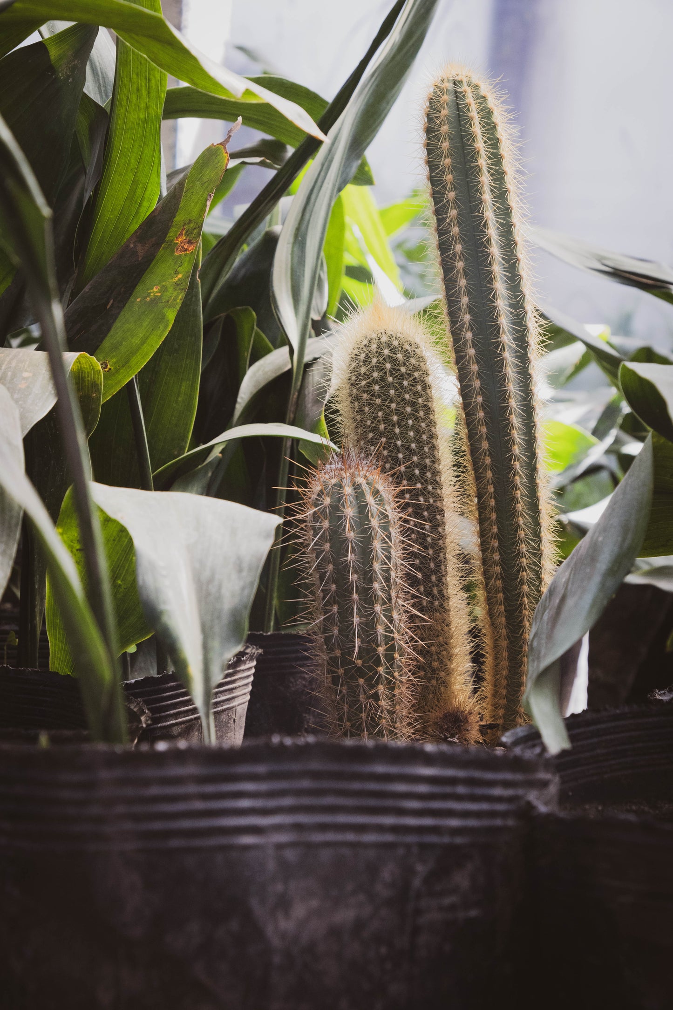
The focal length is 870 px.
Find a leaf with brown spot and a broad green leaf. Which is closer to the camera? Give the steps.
Leaf with brown spot: pixel (144, 279), depth: about 45.2 cm
Broad green leaf: pixel (584, 593), depth: about 34.7 cm
Comparison: 34.7 < 45.2
Closer: broad green leaf
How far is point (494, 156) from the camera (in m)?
0.509
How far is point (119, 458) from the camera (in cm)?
52.4
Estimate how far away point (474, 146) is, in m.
0.498
